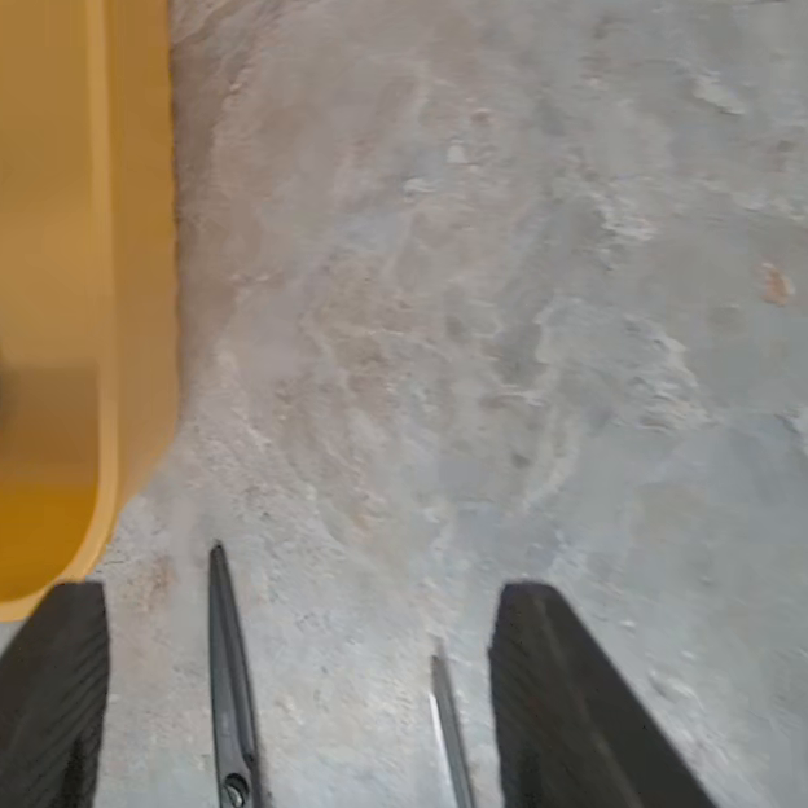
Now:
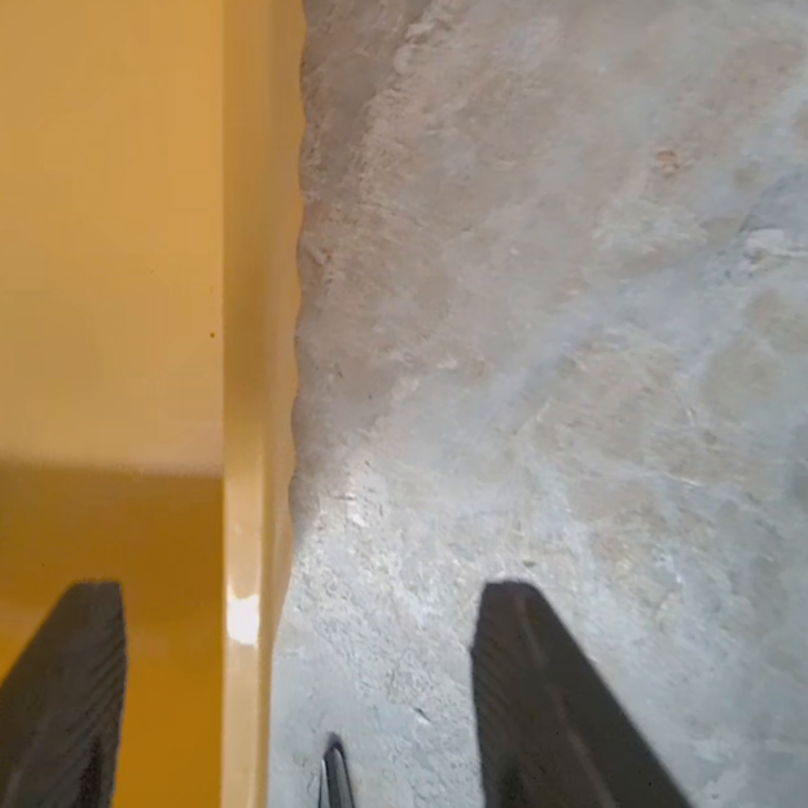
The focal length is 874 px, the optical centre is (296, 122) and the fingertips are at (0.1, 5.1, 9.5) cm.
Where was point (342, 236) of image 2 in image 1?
[203, 207]
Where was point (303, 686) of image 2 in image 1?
[198, 507]
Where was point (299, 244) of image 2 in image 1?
[176, 214]
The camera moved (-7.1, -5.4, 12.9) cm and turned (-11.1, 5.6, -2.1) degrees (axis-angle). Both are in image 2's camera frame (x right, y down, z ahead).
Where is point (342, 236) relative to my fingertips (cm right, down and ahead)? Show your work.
In image 1: (203, 207)
Lens distortion: small
Corrected for the turn = (203, 207) rotated by (11.1, -5.6, 2.1) degrees = (115, 32)
Parallax in x = 115 − 342 = -227 px
Pixels from centre = 115 − 296 = -181 px
Depth = (focal length × move right − pixels from centre × move ahead) / parallax = (874 × (-7.1) − (-181) × 12.9) / (-227) = (-6205.4 − (-2334.9)) / (-227) = -3870.5 / (-227) = 17.1 cm
Right of the camera = (x − centre x) × depth / focal length = (342 − 296) × 17.1 / 874 = 0.9 cm
Down from the camera = (y − centre y) × depth / focal length = (236 − 122) × 17.1 / 874 = 2.2 cm
Offset = (right, down, depth) − fingertips = (0.9, 2.2, 17.1) − (0.1, 5.1, 9.5) = (0.8, -2.9, 7.6) cm
Between the fingers? no
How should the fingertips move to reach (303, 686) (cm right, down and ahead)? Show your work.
In image 1: (198, 507)
Lens distortion: small
Corrected for the turn = (198, 507) rotated by (11.1, -5.6, 2.1) degrees = (108, 318)
Parallax in y = 318 − 686 = -368 px
Pixels from centre = 318 − 122 = 196 px
Depth = (focal length × move down − pixels from centre × move ahead) / parallax = (874 × (-5.4) − 196 × 12.9) / (-368) = (-4719.6 − 2528.4) / (-368) = -7248 / (-368) = 19.7 cm
Right of the camera ≈ 0.2 cm
Down from the camera ≈ 11.8 cm
Offset = (right, down, depth) − fingertips = (0.2, 11.8, 19.7) − (0.1, 5.1, 9.5) = (0.1, 6.7, 10.2) cm
Between the fingers? no
